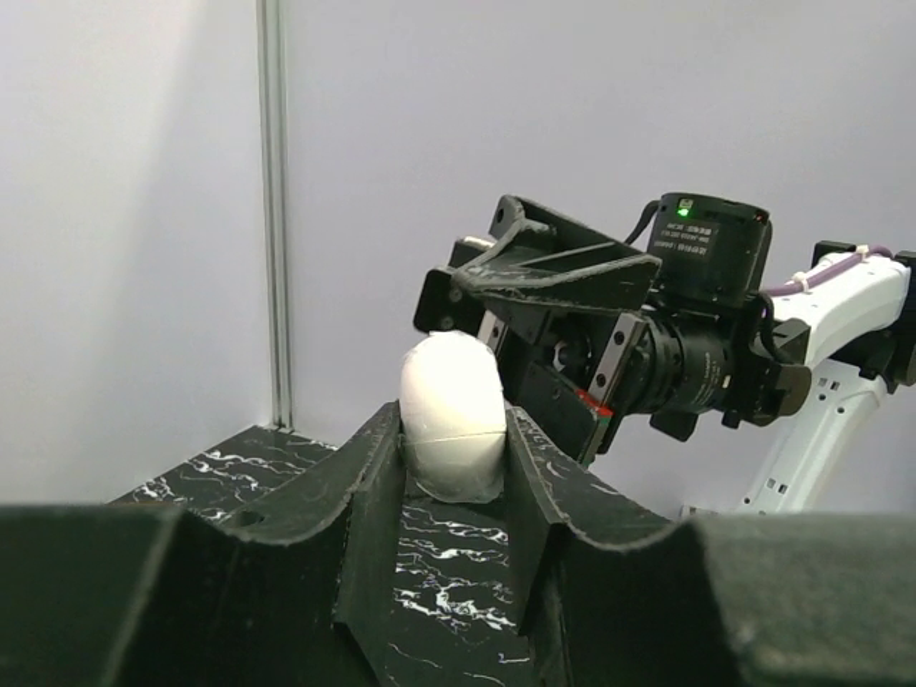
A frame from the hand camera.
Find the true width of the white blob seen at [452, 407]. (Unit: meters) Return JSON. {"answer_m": 0.023}
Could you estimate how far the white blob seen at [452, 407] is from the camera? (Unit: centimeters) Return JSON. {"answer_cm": 11.8}
